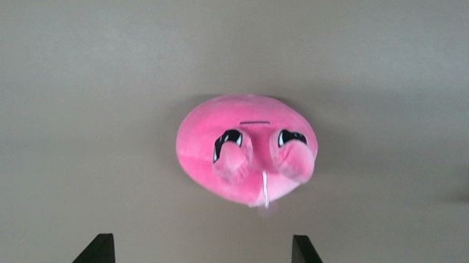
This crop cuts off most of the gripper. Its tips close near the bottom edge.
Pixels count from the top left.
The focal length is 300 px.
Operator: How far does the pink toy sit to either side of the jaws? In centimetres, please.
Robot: Roughly 3.5 cm right.
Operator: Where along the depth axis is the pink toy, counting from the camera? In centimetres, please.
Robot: The depth is 31.2 cm.
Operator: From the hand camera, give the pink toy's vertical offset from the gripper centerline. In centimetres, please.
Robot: 4.0 cm up in the wrist view.
